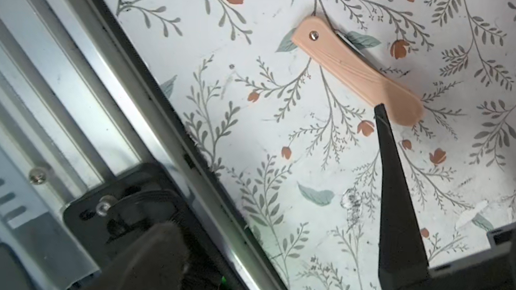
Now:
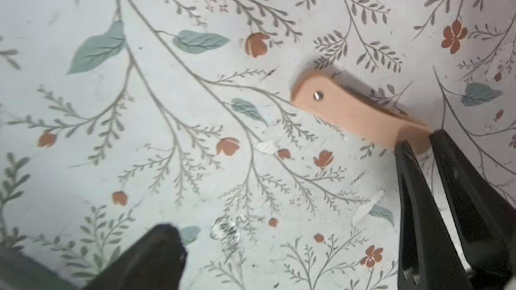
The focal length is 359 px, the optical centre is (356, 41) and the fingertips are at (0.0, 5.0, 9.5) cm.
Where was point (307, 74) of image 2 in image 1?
[433, 79]
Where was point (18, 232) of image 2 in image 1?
[221, 162]
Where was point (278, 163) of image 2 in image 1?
[401, 152]
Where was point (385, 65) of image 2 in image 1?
[498, 81]
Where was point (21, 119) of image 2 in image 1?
[242, 79]
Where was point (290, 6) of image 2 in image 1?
[427, 22]
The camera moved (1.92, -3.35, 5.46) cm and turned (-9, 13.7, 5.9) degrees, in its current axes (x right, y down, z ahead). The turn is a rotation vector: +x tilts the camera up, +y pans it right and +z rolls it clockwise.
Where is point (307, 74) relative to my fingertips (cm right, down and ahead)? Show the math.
Same point in image 1: (433, 79)
Lens distortion: small
Corrected for the turn = (433, 79) rotated by (9, -13.7, -5.9) degrees = (346, 19)
Parallax in y = 19 - 74 = -55 px
Pixels from centre = 19 - 41 = -22 px
Depth = (focal length · move down - pixels from centre · move ahead) / parallax = (359 · (-3.35) - (-22) · 5.46) / (-55) = (-1202.65 - (-120.12)) / (-55) = -1082.53 / (-55) = 19.7 cm
Right of the camera = (x - centre x) · depth / focal length = (307 - 356) · 19.7 / 359 = -2.7 cm
Down from the camera = (y - centre y) · depth / focal length = (74 - 41) · 19.7 / 359 = 1.8 cm
From the fingertips = (right, down, depth) - fingertips = (-2.7, 1.8, 19.7) - (0.0, 5.0, 9.5) = (-2.7, -3.2, 10.2) cm
Between the fingers? no
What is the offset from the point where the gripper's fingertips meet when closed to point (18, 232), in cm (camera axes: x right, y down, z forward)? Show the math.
Same point in image 1: (221, 162)
Lens distortion: small
Corrected for the turn = (221, 162) rotated by (9, -13.7, -5.9) degrees = (133, 131)
Parallax in x = 133 - 18 = 115 px
Pixels from centre = 133 - 356 = -223 px
Depth = (focal length · move right - pixels from centre · move ahead) / parallax = (359 · 1.92 - (-223) · 5.46) / 115 = (689.28 - (-1217.58)) / 115 = 1906.86 / 115 = 16.6 cm
Right of the camera ≈ -15.6 cm
Down from the camera ≈ 8.4 cm
From the fingertips = (right, down, depth) - fingertips = (-15.6, 8.4, 16.6) - (0.0, 5.0, 9.5) = (-15.6, 3.4, 7.1) cm
Between the fingers? no
